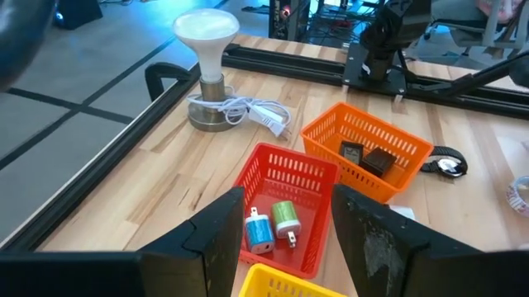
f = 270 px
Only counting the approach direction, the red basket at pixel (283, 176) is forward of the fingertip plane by 9.6 in.
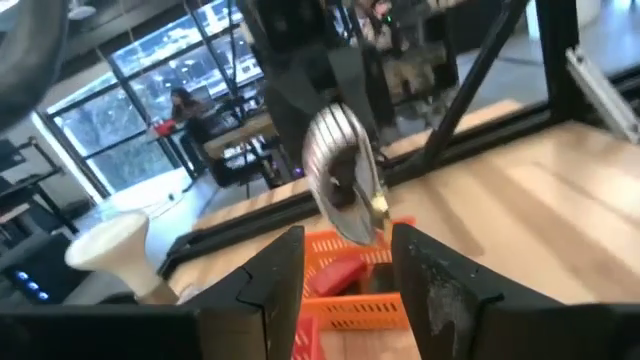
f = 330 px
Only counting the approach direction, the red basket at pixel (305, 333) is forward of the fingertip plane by 5.1 in.
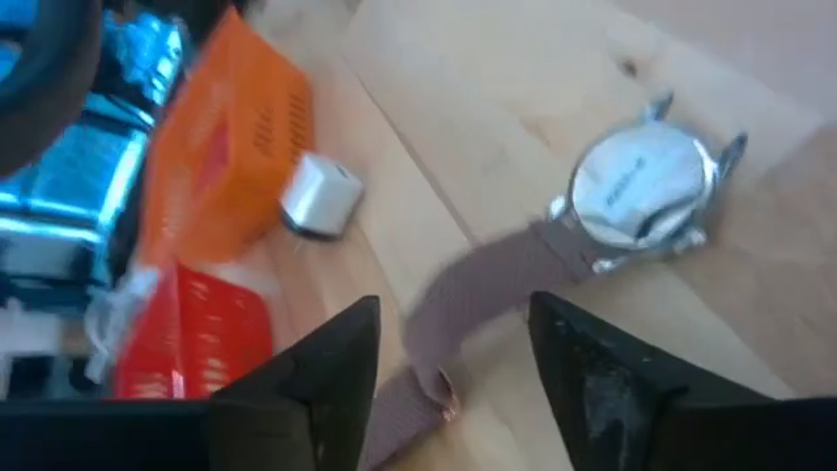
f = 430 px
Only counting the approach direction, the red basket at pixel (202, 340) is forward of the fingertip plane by 3.3 in.
